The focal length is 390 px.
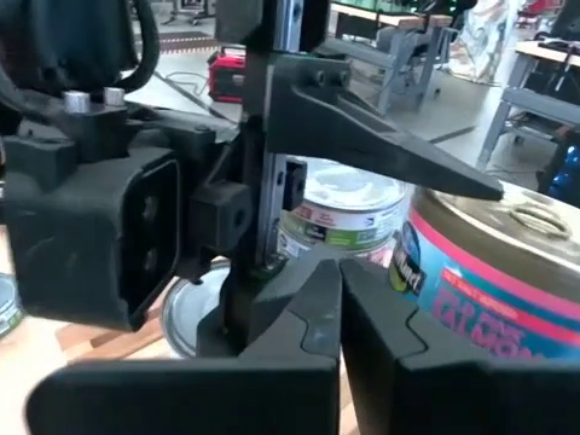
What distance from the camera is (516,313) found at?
0.121 metres

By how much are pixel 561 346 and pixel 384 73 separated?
11.606 ft

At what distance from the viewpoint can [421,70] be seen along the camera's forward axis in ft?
11.714

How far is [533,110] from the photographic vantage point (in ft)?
8.429

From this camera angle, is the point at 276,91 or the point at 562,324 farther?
the point at 276,91

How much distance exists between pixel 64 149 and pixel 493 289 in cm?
14.2

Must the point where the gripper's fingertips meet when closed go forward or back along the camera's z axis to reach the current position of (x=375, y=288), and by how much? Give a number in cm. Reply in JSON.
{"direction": "back", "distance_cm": 2.4}

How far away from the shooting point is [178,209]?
0.149m

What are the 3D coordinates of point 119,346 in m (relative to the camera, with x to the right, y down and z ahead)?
(-0.112, 0.085, 0.258)

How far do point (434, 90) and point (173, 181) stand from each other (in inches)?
171.49

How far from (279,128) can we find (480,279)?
0.297 ft

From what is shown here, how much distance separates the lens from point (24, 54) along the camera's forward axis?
0.475 feet

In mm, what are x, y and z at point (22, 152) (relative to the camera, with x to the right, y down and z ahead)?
(-80, -19, 117)

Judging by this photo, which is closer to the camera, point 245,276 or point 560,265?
point 560,265

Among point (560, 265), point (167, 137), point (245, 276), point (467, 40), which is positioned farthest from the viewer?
point (467, 40)

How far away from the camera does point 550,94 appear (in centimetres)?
258.0

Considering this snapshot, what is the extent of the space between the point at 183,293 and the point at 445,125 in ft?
11.396

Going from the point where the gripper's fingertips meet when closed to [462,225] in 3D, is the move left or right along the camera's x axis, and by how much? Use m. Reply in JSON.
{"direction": "right", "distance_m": 0.047}

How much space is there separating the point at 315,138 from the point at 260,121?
0.024 metres

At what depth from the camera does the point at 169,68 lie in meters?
3.896

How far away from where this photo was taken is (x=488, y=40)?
12.971 ft

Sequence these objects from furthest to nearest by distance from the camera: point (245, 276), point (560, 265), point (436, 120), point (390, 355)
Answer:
point (436, 120) → point (245, 276) → point (560, 265) → point (390, 355)

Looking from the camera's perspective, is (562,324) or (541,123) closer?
(562,324)

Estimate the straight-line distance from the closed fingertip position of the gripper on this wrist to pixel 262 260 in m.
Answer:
0.078

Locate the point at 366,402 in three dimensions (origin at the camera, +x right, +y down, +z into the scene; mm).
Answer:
(15, 37, 78)

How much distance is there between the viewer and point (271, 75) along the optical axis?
0.490ft

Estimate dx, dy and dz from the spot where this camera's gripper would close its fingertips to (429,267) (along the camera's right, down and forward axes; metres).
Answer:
(0.040, 0.000, 0.034)
